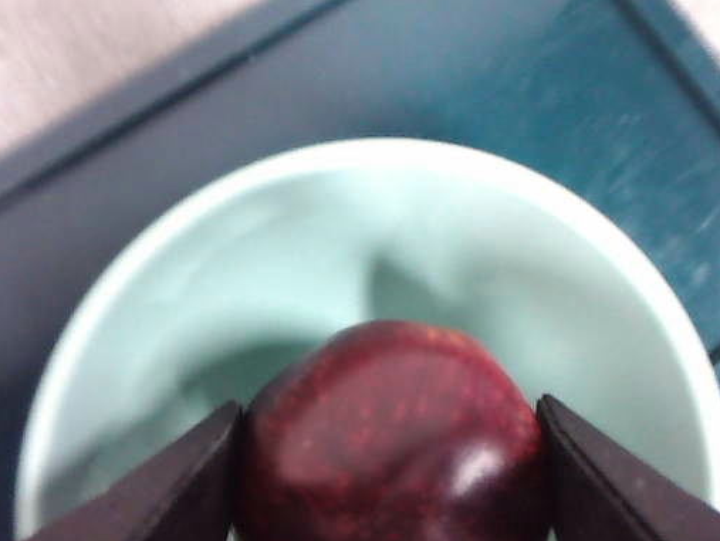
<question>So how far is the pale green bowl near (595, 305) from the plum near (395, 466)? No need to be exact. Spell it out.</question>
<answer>fifty-seven millimetres</answer>
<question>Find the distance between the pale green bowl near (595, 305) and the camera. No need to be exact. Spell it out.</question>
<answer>one hundred thirty millimetres</answer>
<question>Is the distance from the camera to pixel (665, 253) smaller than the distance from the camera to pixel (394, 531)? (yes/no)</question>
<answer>no</answer>
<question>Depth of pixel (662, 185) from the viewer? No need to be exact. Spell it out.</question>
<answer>one hundred eighty-four millimetres</answer>
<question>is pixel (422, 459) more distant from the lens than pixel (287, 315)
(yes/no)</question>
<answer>no</answer>
